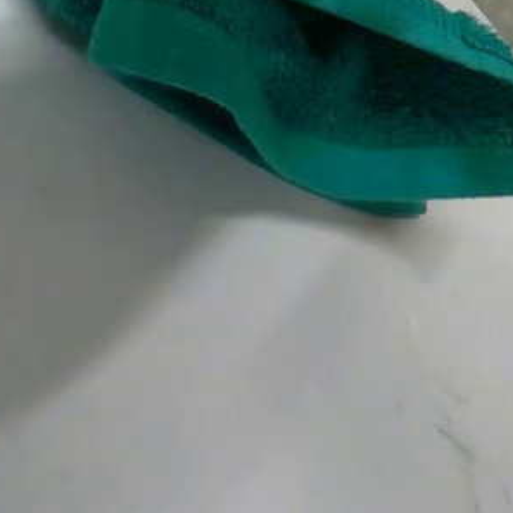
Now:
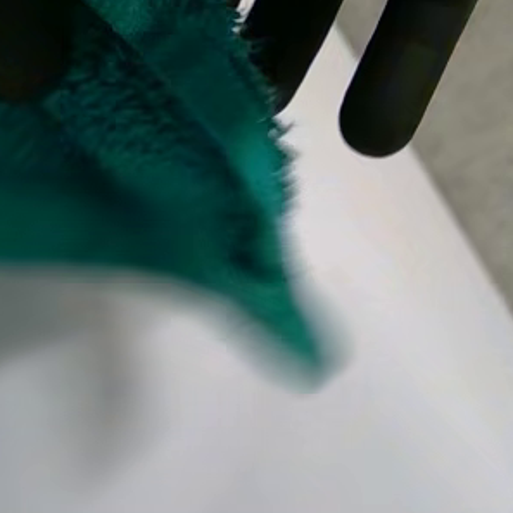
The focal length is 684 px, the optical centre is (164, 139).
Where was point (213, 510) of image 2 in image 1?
[346, 249]
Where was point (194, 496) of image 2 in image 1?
[333, 241]
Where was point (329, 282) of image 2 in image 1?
hidden
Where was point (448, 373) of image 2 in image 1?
out of view
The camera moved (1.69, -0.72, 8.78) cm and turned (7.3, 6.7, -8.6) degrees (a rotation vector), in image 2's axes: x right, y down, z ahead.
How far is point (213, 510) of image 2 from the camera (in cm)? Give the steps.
In image 1: (346, 249)
Lens distortion: small
With the camera's turn undone = (346, 249) rotated by (-7.3, -6.7, 8.6) degrees = (242, 358)
Shift in y = 358 − 510 = -152 px
Pixels from centre = 358 − 139 = 219 px
Depth = (focal length × move down − pixels from centre × move ahead) ÷ shift = (684 × (-0.72) − 219 × 8.78) ÷ (-152) = (-492.48 − 1922.82) ÷ (-152) = -2415.3 ÷ (-152) = 15.9 cm
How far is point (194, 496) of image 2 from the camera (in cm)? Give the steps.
In image 1: (333, 241)
Lens distortion: small
With the camera's turn undone = (333, 241) rotated by (-7.3, -6.7, 8.6) degrees = (230, 348)
Shift in y = 348 − 496 = -148 px
Pixels from centre = 348 − 139 = 209 px
Depth = (focal length × move down − pixels from centre × move ahead) ÷ shift = (684 × (-0.72) − 209 × 8.78) ÷ (-148) = (-492.48 − 1835.02) ÷ (-148) = -2327.5 ÷ (-148) = 15.7 cm
